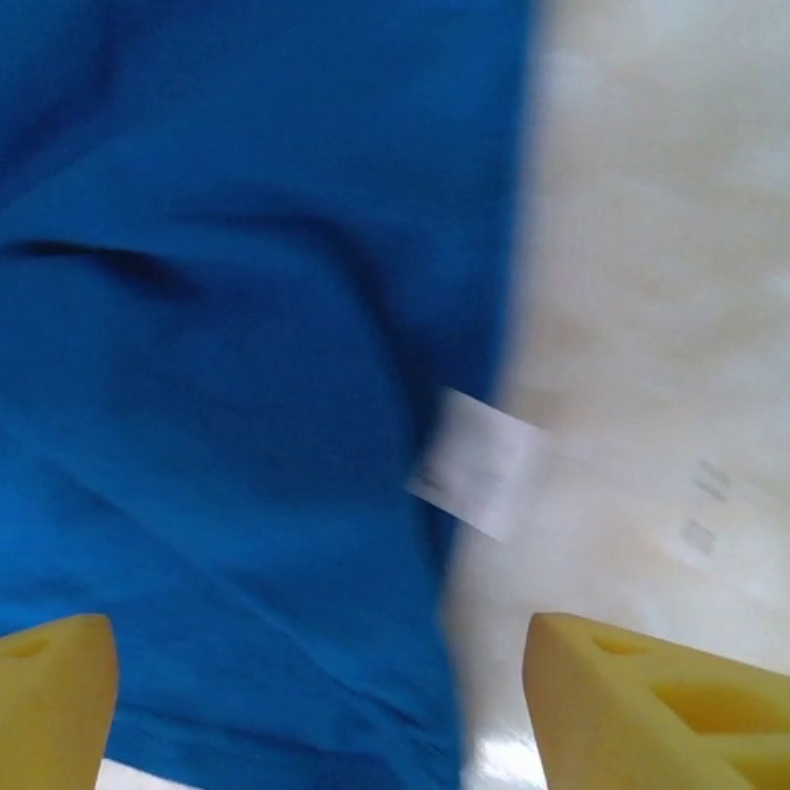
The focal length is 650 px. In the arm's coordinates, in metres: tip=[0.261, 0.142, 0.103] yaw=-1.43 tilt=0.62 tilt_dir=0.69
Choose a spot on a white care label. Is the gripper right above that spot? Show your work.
White care label: pixel (481, 464)
Going straight down, the gripper lands at: (432, 553)
Error right in the image: about 0.014 m
Error up in the image: about 0.024 m
Image right, in the arm's axes = (cos(yaw), sin(yaw)) = (cos(-1.43), sin(-1.43)) = (0.140, -0.990)
Image up, in the arm's axes = (-sin(yaw), cos(yaw)) = (0.990, 0.140)
Move = error right * image right + error up * image up = 0.014 * (0.140, -0.990) + 0.024 * (0.990, 0.140) = (0.026, -0.011) m
Goal = tip + move = (0.261, 0.142) + (0.026, -0.011) = (0.287, 0.131) m
Distance to move = sqrt(0.026^2 + (-0.011)^2) = 0.028 m
Lined up (within 0.02 m)? 0.028 >= 0.02, so no
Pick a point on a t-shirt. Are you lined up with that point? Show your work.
T-shirt: pixel (152, 362)
Going straight down, the gripper lands at: (432, 553)
Error right in the image: about -0.079 m
Error up in the image: about 0.054 m
Image right, in the arm's axes = (cos(yaw), sin(yaw)) = (cos(-1.43), sin(-1.43)) = (0.140, -0.990)
Image up, in the arm's axes = (-sin(yaw), cos(yaw)) = (0.990, 0.140)
Move = error right * image right + error up * image up = -0.079 * (0.140, -0.990) + 0.054 * (0.990, 0.140) = (0.042, 0.086) m
Goal = tip + move = (0.261, 0.142) + (0.042, 0.086) = (0.303, 0.228) m
Distance to move = sqrt(0.042^2 + 0.086^2) = 0.096 m
Lined up (within 0.02 m)? 0.096 >= 0.02, so no
